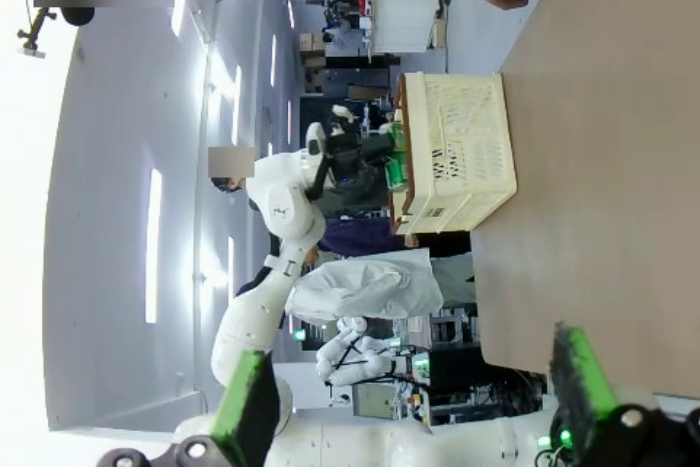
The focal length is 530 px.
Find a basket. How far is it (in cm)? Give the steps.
Pixel: (457, 150)
Endpoints: (414, 153), (512, 153)
Span in the image = 512 − 414 = 98 px
Real span ≈ 18.8 cm
Depth = focal length × real span ÷ span in the image = 530 × 18.8 ÷ 98 = 101.7 cm
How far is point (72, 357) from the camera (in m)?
2.087
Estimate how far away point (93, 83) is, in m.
2.479
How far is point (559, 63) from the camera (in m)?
0.743
